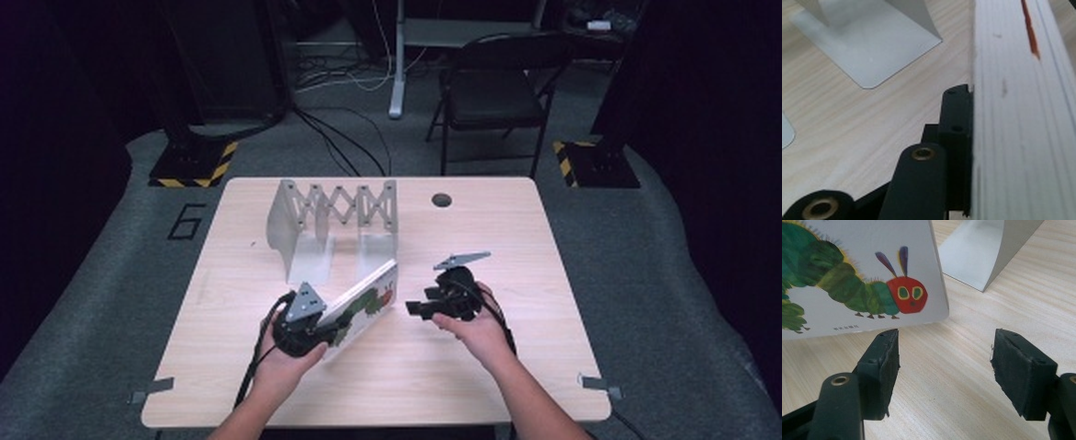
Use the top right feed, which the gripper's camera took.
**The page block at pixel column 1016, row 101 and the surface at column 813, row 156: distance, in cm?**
Just about 17.8 centimeters.

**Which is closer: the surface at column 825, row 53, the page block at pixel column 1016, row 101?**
I'd say the page block at pixel column 1016, row 101.

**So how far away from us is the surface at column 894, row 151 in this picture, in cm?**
Roughly 20.9 centimeters from the viewpoint.

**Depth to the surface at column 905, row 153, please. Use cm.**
Estimated at 8.4 centimeters.

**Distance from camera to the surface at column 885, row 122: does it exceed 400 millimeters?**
No

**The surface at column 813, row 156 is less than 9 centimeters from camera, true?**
No

